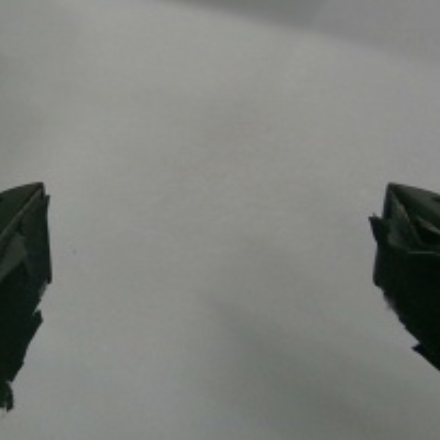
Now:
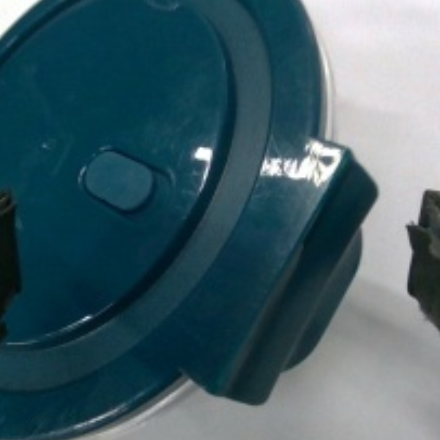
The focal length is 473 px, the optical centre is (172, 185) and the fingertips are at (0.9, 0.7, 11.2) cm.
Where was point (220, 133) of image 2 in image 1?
out of view
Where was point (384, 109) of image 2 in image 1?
[6, 54]
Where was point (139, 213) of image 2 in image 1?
out of view
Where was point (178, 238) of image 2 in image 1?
out of view
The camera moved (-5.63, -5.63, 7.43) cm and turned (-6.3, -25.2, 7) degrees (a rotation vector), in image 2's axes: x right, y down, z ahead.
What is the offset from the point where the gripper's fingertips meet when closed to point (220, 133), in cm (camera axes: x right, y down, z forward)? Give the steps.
Match in image 1: out of view, so can't triangulate
Depth ≈ 10.0 cm
Right of the camera = (x - centre x) * depth / focal length = (220 - 172) * 10.0 / 473 = 1.0 cm
Down from the camera = (y - centre y) * depth / focal length = (133 - 185) * 10.0 / 473 = -1.1 cm
Offset = (right, down, depth) - fingertips = (1.0, -1.1, 10.0) - (0.9, 0.7, 11.2) = (0.1, -1.8, -1.2) cm
Between the fingers? no
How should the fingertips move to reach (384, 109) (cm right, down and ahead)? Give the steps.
Match in image 1: (6, 54)
Lens distortion: small
With the camera's turn undone = (6, 54) rotated by (6.3, 25.2, -7) degrees = (201, 14)
Disparity in x = 201 - 384 = -183 px
Pixels from centre = 201 - 172 = 29 px
Depth = (focal length * move right - pixels from centre * move ahead) / disparity = (473 * (-5.63) - 29 * 7.43) / (-183) = (-2662.99 - 215.47) / (-183) = -2878.46 / (-183) = 15.7 cm
Right of the camera = (x - centre x) * depth / focal length = (384 - 172) * 15.7 / 473 = 7.0 cm
Down from the camera = (y - centre y) * depth / focal length = (109 - 185) * 15.7 / 473 = -2.5 cm
Offset = (right, down, depth) - fingertips = (7.0, -2.5, 15.7) - (0.9, 0.7, 11.2) = (6.1, -3.2, 4.5) cm
Between the fingers? no
